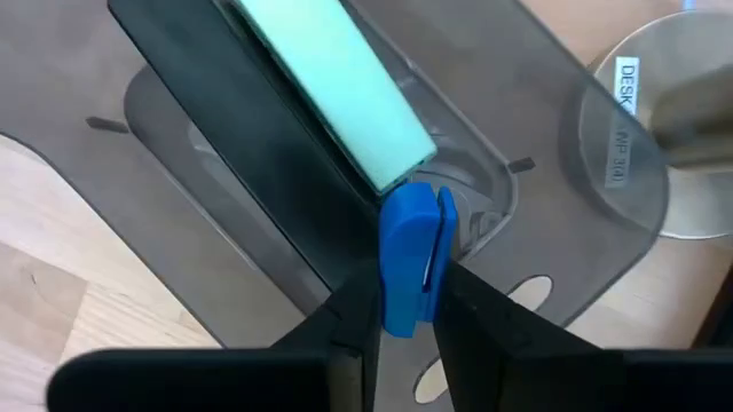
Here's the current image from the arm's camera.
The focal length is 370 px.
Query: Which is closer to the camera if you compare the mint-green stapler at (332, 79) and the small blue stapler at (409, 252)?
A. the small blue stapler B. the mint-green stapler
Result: A.
